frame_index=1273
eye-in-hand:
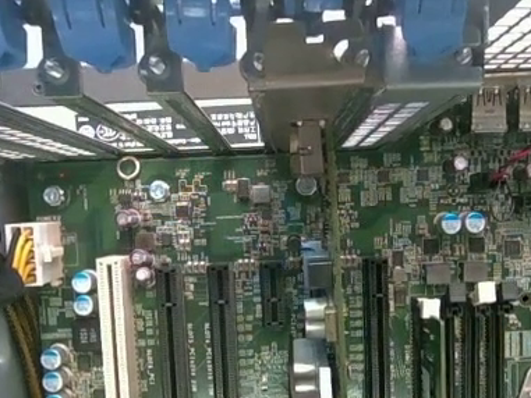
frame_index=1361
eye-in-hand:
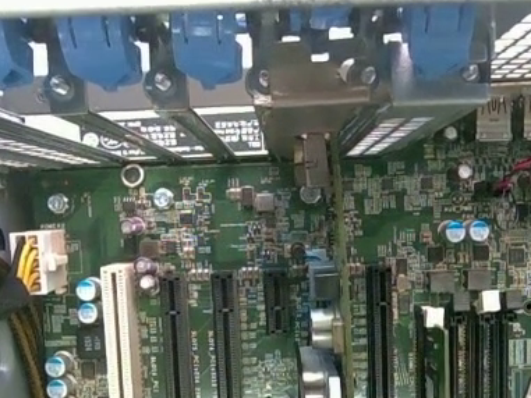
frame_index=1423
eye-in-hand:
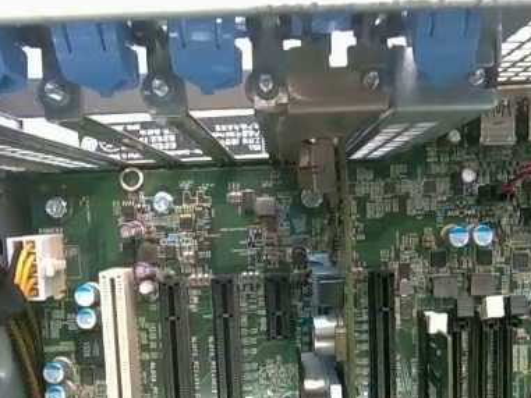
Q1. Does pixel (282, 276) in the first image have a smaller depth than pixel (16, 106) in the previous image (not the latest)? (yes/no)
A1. no

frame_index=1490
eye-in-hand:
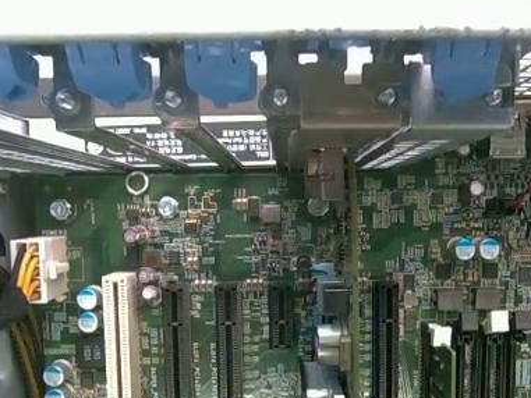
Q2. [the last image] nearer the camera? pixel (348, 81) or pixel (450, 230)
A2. pixel (348, 81)

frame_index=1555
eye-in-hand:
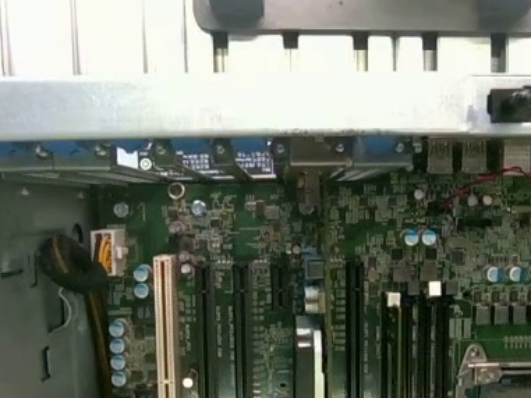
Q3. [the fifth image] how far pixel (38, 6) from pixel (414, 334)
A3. 28.2 centimeters

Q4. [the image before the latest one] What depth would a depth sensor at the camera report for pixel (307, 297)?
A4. 21.4 centimeters

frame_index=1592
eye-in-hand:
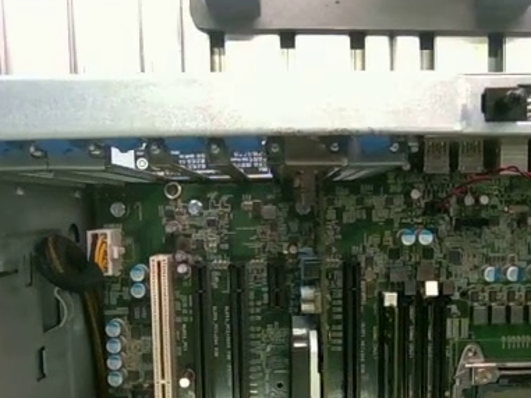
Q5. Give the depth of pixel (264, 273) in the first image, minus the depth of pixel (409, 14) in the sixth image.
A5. -9.7 centimeters

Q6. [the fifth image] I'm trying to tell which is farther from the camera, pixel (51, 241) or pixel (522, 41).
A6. pixel (522, 41)

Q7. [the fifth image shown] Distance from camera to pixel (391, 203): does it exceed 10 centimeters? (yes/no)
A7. yes

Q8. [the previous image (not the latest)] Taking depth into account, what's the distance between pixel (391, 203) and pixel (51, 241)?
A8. 17.1 centimeters

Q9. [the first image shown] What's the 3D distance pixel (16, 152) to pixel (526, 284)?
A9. 19.8 centimeters

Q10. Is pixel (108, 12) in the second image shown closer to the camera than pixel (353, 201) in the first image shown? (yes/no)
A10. yes

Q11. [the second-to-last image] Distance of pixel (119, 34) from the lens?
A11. 32.8 centimeters

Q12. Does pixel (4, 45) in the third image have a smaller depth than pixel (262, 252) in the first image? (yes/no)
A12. yes

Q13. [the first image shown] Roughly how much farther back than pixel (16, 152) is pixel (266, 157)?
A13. 3.0 centimeters

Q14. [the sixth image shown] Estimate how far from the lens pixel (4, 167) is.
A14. 19.5 centimeters

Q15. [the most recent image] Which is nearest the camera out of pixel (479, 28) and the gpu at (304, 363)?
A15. the gpu at (304, 363)

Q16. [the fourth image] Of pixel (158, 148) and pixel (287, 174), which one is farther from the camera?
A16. pixel (287, 174)

